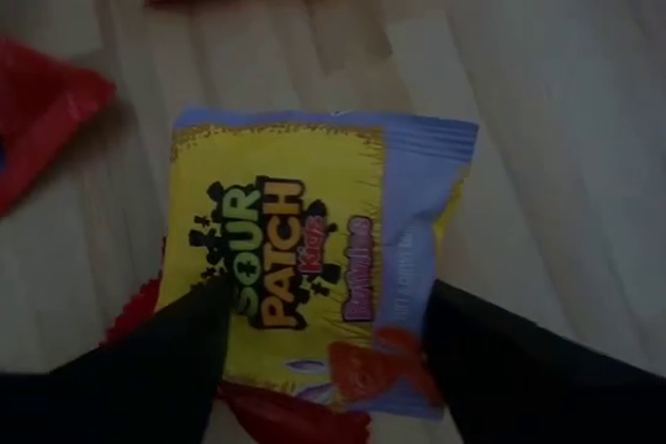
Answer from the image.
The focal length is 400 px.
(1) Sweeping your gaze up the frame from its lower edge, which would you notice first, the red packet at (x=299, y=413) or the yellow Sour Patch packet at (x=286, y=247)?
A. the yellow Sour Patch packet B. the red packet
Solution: B. the red packet
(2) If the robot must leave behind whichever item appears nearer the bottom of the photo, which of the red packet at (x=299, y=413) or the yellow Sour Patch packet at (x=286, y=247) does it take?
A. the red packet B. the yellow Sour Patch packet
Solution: B. the yellow Sour Patch packet
